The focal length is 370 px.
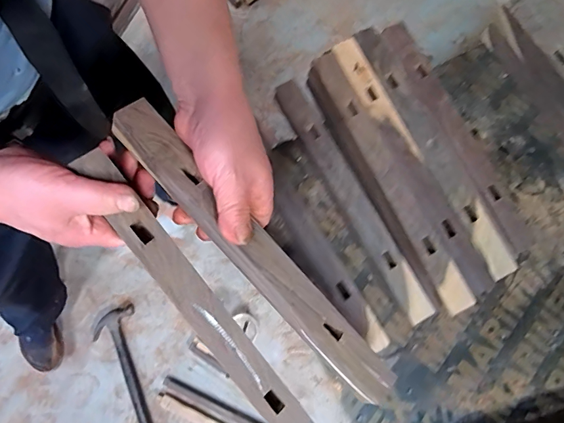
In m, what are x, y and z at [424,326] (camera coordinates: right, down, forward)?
(0.170, 0.138, 0.447)

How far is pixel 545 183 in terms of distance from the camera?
0.492 meters

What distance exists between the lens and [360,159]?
0.439 m

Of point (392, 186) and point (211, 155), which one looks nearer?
point (211, 155)

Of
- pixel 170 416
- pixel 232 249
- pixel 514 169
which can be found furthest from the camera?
pixel 170 416

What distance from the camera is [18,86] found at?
34.2cm

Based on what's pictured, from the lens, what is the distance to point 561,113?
1.560 feet

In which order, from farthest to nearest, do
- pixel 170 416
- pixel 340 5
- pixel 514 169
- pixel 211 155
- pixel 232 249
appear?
1. pixel 340 5
2. pixel 170 416
3. pixel 514 169
4. pixel 232 249
5. pixel 211 155

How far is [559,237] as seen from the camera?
476mm

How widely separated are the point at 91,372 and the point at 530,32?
128.3 cm

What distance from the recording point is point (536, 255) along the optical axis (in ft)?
1.546

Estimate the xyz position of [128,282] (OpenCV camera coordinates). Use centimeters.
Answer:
(-47.1, 21.8, 114.6)

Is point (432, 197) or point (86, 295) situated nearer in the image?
point (432, 197)

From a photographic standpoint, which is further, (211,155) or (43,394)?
(43,394)

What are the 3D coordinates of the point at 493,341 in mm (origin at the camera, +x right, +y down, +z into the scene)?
(252, 155, 446)

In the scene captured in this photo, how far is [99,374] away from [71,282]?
0.286 metres

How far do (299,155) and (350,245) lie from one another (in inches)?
5.29

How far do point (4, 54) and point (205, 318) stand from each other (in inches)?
10.67

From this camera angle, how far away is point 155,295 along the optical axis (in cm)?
114.2

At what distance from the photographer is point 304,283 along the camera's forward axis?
1.059ft

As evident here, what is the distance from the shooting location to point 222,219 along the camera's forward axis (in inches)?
11.65

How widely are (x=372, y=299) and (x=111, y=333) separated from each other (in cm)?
93.8

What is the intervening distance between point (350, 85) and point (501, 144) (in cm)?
23.0
